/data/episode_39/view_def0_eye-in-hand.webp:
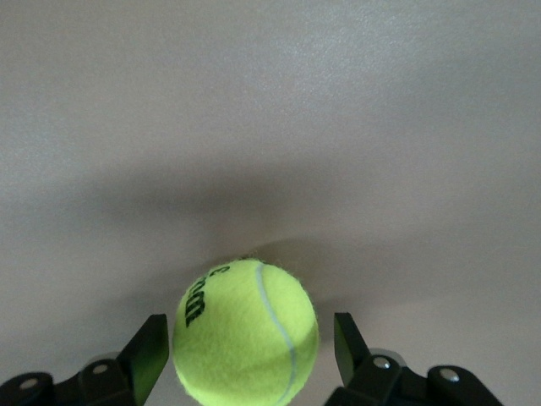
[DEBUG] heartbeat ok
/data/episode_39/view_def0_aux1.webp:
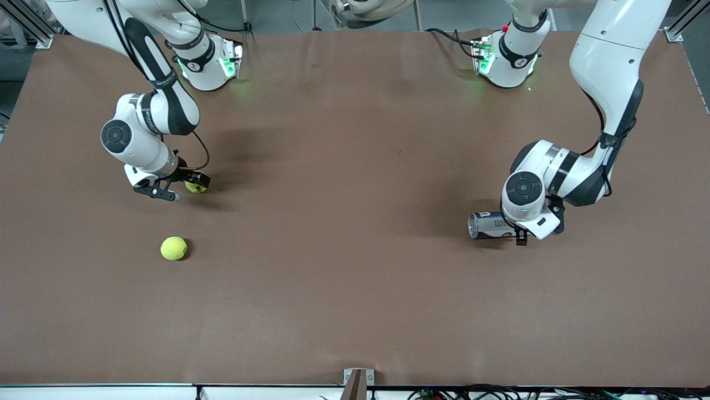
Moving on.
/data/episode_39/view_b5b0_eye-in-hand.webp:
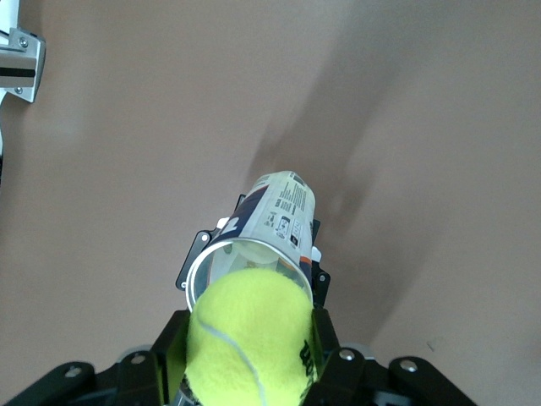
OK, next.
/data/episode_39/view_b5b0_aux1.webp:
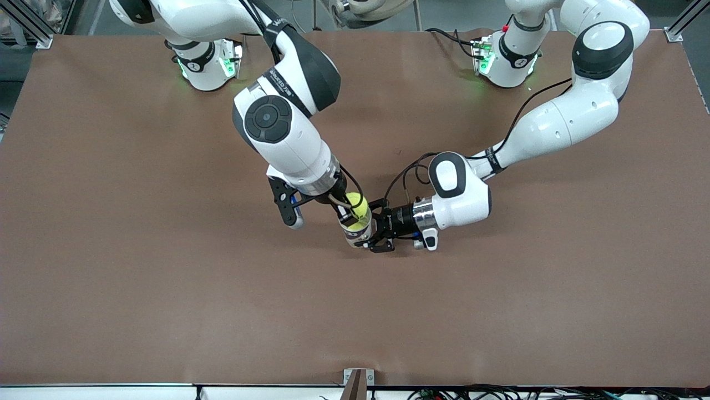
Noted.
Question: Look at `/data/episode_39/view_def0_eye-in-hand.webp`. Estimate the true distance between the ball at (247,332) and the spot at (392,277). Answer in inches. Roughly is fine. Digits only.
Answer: 4

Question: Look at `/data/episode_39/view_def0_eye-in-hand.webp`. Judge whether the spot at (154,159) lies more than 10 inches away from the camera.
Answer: no

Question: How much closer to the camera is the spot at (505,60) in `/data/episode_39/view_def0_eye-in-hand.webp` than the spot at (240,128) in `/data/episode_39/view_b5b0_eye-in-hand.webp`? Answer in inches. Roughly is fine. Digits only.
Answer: 10

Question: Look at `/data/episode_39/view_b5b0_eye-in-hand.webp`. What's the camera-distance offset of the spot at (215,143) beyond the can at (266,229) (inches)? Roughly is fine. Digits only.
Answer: 9

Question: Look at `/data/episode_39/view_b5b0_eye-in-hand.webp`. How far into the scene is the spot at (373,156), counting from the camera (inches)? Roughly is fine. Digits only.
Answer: 16

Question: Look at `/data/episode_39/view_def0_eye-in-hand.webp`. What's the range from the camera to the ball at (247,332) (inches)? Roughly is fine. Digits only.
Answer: 5

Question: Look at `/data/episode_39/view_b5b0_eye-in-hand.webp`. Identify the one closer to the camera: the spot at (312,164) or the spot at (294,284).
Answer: spot at (294,284)

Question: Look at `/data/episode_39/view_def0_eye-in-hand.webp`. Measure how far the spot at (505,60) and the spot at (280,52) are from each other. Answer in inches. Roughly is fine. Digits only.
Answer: 4

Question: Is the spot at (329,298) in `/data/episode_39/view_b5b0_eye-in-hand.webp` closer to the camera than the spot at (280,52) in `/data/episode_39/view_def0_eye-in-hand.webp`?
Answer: no

